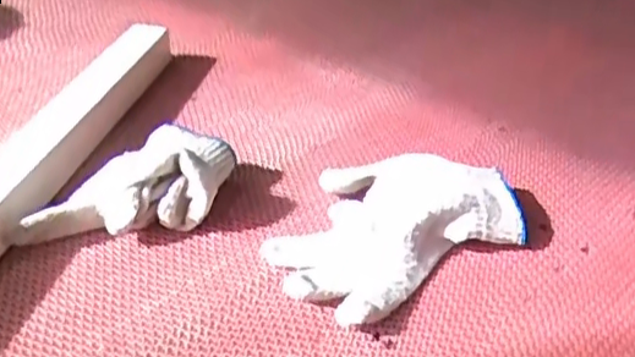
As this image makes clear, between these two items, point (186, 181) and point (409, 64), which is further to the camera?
point (409, 64)

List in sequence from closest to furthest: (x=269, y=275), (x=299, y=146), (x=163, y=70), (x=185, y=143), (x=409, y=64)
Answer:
(x=269, y=275)
(x=185, y=143)
(x=299, y=146)
(x=163, y=70)
(x=409, y=64)

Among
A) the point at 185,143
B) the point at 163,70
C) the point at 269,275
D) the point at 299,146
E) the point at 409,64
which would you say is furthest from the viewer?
the point at 409,64

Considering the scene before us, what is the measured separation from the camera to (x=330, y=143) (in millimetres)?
569

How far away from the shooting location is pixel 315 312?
0.426 metres

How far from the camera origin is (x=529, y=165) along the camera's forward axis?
549 millimetres

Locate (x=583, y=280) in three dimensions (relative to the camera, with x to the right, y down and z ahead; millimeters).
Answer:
(170, 65, 449)

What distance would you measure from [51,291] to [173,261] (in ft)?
0.248

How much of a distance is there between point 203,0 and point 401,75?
1.180 ft

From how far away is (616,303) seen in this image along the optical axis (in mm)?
433

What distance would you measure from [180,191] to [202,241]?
37 mm

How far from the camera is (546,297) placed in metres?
0.437

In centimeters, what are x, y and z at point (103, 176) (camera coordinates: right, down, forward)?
(-14.2, -0.1, 46.5)

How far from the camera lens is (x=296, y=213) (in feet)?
1.630

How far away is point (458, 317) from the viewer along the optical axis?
0.425m

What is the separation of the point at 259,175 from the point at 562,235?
222 millimetres

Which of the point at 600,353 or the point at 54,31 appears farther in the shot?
the point at 54,31

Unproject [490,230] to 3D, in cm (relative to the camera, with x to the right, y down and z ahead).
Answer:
(11.3, 3.4, 46.1)

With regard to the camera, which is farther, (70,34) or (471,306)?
(70,34)

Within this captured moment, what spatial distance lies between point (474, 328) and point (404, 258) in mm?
60

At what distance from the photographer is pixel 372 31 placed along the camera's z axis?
100.8 centimetres

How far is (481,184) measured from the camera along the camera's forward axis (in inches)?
18.71

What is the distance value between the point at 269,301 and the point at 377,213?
0.092 m
